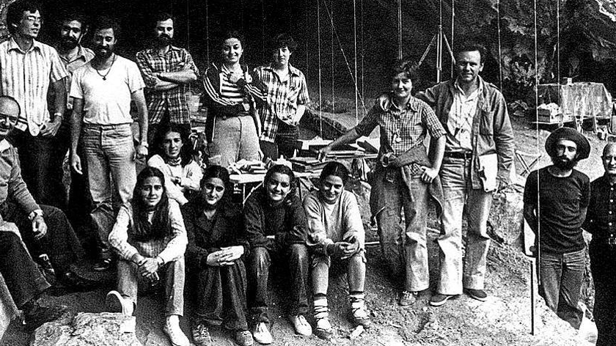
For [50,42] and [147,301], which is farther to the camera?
[50,42]

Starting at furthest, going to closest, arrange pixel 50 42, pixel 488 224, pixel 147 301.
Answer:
1. pixel 50 42
2. pixel 488 224
3. pixel 147 301

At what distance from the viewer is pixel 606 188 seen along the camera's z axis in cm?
653

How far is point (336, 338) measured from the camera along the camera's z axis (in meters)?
6.47

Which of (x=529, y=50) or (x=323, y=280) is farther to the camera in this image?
(x=529, y=50)

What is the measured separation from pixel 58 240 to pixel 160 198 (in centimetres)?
85

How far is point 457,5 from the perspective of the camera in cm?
972

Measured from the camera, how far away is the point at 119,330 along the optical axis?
19.0 feet

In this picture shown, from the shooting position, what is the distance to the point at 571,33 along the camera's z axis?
9257 mm

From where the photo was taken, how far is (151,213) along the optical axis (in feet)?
20.0

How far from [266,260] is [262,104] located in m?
1.98

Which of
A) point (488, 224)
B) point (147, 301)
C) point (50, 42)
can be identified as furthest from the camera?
point (50, 42)

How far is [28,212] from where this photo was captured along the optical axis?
19.8ft

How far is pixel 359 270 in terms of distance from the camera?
21.5 feet

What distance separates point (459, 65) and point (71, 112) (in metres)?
3.18

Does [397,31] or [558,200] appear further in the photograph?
[397,31]

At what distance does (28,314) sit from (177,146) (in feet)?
5.64

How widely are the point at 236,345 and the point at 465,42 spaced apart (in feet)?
16.6

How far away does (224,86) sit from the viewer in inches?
286

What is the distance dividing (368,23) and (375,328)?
5.54 meters

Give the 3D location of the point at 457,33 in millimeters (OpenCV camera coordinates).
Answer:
(1778, -1656, 9851)

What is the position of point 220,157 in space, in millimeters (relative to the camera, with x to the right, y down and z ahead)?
(-771, -139, 7312)

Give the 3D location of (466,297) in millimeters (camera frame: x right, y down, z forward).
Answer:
(1350, 1062, 7098)
